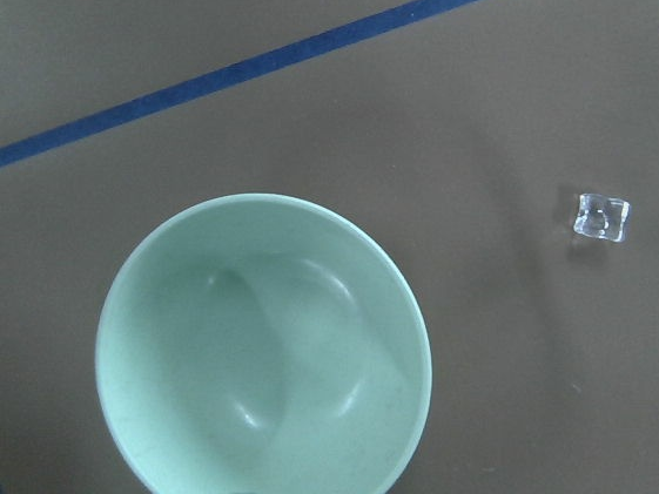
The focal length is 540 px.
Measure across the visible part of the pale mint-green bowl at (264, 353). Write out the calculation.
Physical span ≈ 13.4 cm
Edges: (96, 343), (428, 343)
Apparent span = 428 - 96 = 332 px
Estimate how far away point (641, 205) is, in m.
0.243
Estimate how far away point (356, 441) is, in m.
0.240
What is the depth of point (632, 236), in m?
0.244
